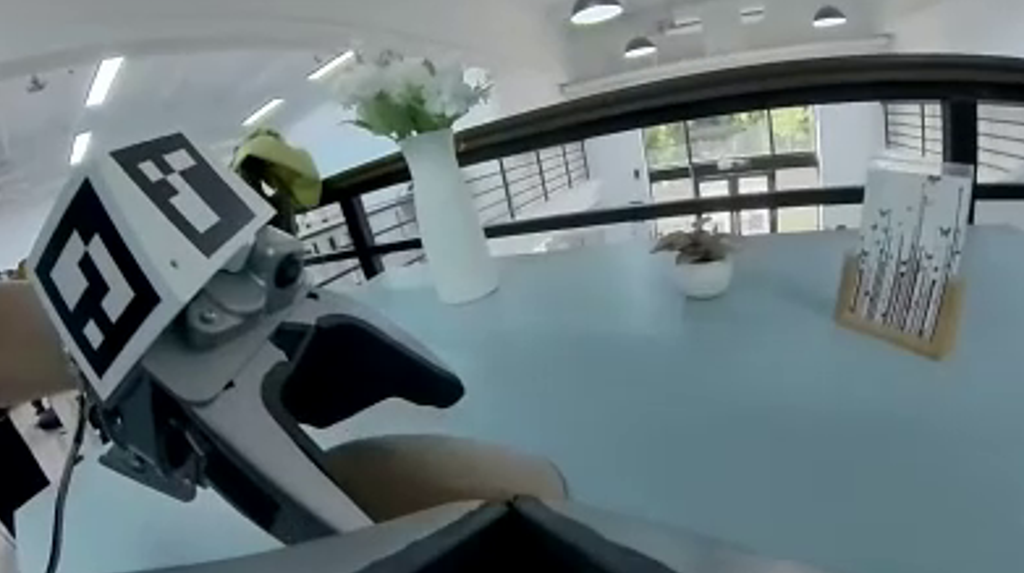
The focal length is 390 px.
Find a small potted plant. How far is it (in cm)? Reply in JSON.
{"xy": [697, 249], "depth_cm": 38.7}
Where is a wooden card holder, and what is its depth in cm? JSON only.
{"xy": [849, 289], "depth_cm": 29.2}
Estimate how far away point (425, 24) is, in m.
3.731
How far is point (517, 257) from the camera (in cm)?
72.8
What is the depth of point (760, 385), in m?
0.263
